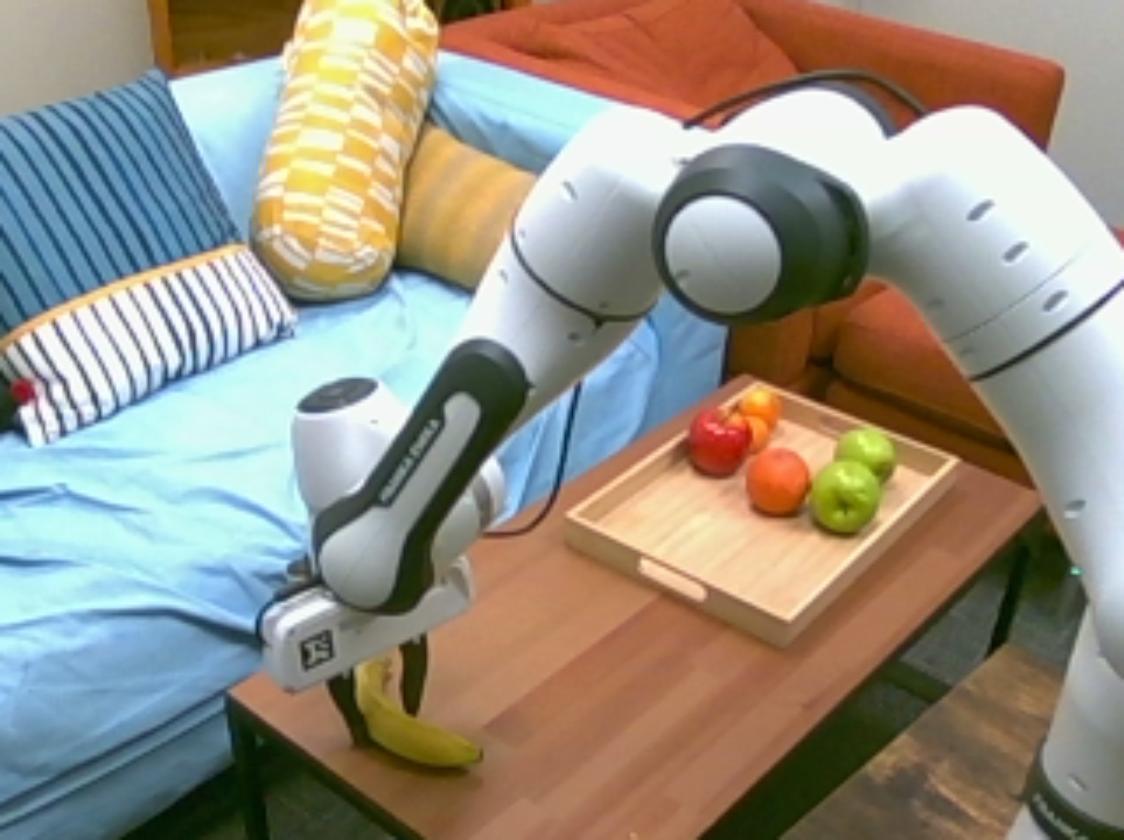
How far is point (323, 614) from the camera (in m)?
1.173
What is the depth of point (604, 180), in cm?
86.4
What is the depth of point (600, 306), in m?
0.913
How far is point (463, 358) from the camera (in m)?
0.932
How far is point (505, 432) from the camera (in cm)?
94.7
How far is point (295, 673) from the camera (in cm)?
118.0
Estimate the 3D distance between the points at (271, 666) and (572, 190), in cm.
51.1
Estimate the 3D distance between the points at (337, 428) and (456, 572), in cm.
21.1
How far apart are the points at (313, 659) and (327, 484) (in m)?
0.167
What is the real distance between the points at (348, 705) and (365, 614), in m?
0.093
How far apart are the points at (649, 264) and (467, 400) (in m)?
0.153
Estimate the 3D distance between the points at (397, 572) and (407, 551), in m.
0.020
